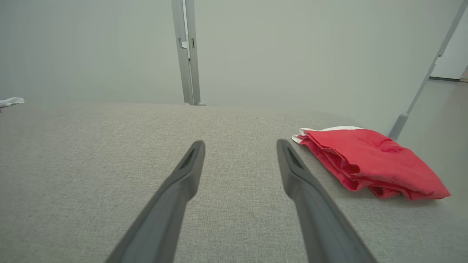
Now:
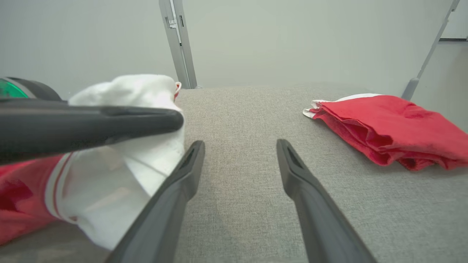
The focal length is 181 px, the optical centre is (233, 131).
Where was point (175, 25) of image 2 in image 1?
[187, 46]
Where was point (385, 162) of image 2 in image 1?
[355, 188]
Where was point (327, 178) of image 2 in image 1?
hidden
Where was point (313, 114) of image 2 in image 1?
[300, 140]
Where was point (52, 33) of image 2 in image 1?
[72, 39]
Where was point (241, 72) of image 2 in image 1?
[242, 94]
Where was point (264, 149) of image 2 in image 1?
[253, 167]
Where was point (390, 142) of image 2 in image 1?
[358, 171]
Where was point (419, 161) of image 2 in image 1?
[386, 190]
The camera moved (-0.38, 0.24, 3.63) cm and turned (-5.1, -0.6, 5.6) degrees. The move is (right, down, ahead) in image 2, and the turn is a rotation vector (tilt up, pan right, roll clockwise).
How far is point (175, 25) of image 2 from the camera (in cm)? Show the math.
Same point in image 1: (187, 46)
Lens distortion: small
Corrected for the turn = (187, 46) rotated by (5.1, 0.6, -5.6) degrees = (178, 31)
Disparity in y = 31 - 25 = 6 px, too small to triangulate
Estimated depth ~ 63.7 cm
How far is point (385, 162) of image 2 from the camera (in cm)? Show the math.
Same point in image 1: (355, 188)
Lens distortion: too large to triangulate
Estimated depth ~ 19.1 cm
